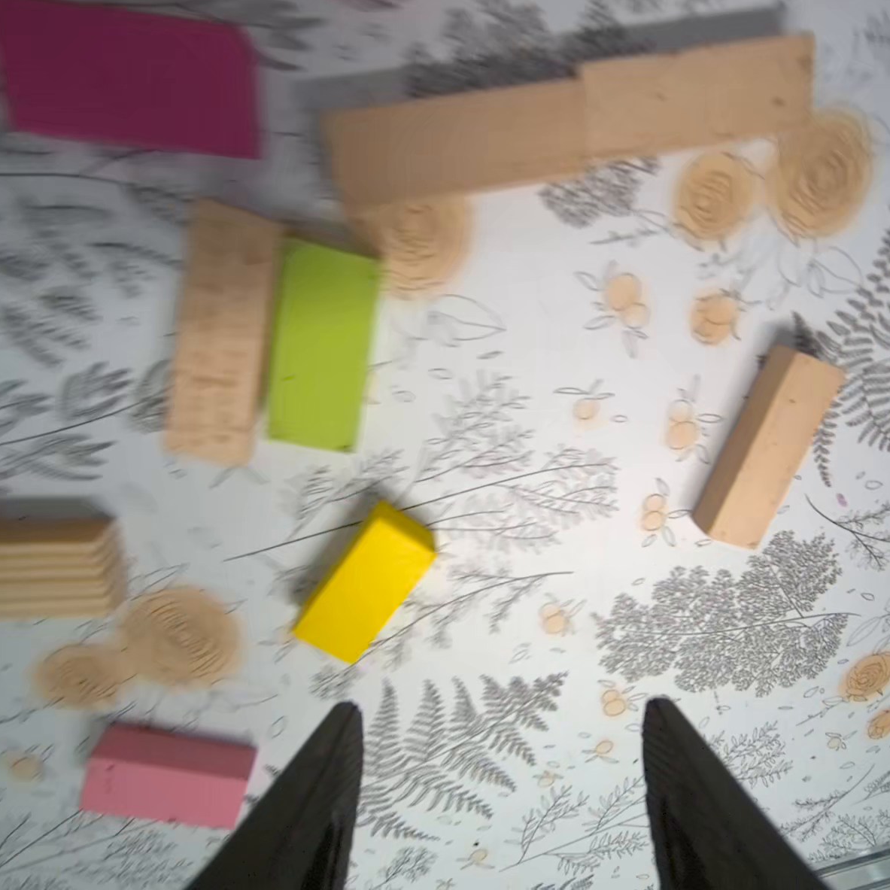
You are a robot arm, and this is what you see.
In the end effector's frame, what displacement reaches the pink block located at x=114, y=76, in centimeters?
9.8 cm to the left, then 10.7 cm up, then 9.3 cm forward
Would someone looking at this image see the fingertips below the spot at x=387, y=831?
no
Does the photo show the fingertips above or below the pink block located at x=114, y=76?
below
